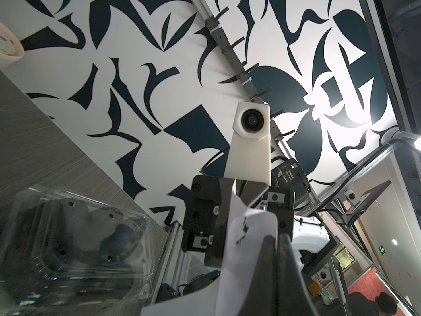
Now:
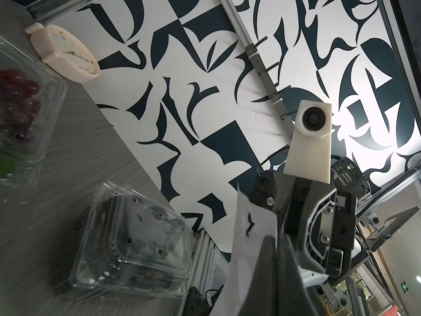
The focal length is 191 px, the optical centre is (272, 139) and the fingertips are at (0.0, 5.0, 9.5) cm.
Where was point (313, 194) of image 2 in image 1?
[246, 196]
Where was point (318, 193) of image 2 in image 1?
[251, 195]
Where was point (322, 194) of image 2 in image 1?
[254, 195]
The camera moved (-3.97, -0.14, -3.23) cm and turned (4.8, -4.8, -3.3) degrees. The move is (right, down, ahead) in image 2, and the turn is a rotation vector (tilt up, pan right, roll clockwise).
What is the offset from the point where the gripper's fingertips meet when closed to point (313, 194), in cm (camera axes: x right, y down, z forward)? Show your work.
Same point in image 1: (246, 196)
Lens distortion: small
Corrected for the turn = (246, 196) rotated by (-4.8, 4.8, 3.3) degrees = (258, 212)
Parallax in x = 258 - 313 = -55 px
Pixels from centre = 258 - 272 = -14 px
Depth = (focal length * move right - pixels from centre * move ahead) / parallax = (191 * (-3.97) - (-14) * (-3.23)) / (-55) = (-758.27 - 45.22) / (-55) = -803.49 / (-55) = 14.6 cm
Right of the camera: about 3.1 cm
Down from the camera: about 4.0 cm
Offset = (right, down, depth) - fingertips = (3.1, 4.0, 14.6) - (0.0, 5.0, 9.5) = (3.1, -1.0, 5.1) cm
Between the fingers? no
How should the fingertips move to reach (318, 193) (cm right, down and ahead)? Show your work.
Same point in image 1: (251, 195)
Lens distortion: small
Corrected for the turn = (251, 195) rotated by (-4.8, 4.8, 3.3) degrees = (263, 212)
Parallax in x = 263 - 318 = -55 px
Pixels from centre = 263 - 272 = -9 px
Depth = (focal length * move right - pixels from centre * move ahead) / parallax = (191 * (-3.97) - (-9) * (-3.23)) / (-55) = (-758.27 - 29.07) / (-55) = -787.34 / (-55) = 14.3 cm
Right of the camera: about 3.4 cm
Down from the camera: about 3.8 cm
Offset = (right, down, depth) - fingertips = (3.4, 3.8, 14.3) - (0.0, 5.0, 9.5) = (3.4, -1.2, 4.8) cm
Between the fingers? no
